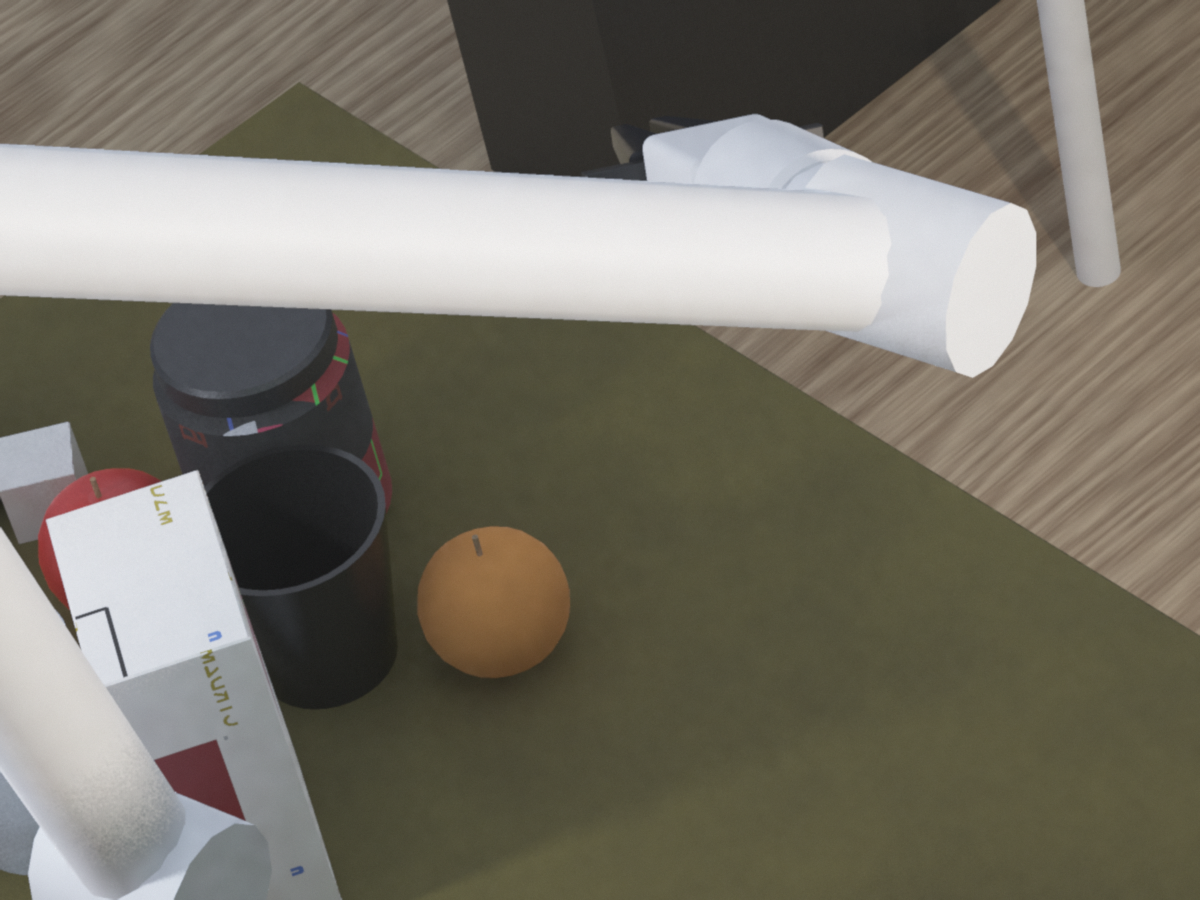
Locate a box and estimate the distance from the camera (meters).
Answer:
(190, 666), 1.677 meters

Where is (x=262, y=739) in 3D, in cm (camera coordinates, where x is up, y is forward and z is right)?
(-10.8, 171.2, -12.5)

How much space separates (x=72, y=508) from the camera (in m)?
1.900

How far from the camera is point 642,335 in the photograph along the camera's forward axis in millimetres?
1999

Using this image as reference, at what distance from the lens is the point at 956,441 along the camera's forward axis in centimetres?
284.6

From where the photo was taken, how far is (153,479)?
1.916m

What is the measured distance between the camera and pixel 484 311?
1.397 meters

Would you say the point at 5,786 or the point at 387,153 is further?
the point at 387,153

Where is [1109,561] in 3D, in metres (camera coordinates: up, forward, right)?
(-0.067, 2.752, 0.305)

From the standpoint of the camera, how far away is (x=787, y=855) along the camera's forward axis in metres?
1.779

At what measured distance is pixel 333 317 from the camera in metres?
1.886

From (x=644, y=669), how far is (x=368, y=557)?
0.408ft

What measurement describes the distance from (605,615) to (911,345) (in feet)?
1.511

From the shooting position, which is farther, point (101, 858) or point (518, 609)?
point (518, 609)

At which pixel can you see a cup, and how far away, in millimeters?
[303,541], 1894 millimeters

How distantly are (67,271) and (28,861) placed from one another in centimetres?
55.7

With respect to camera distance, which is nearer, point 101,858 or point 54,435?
point 101,858

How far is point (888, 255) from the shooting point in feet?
4.719

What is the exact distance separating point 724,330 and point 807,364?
0.067 m
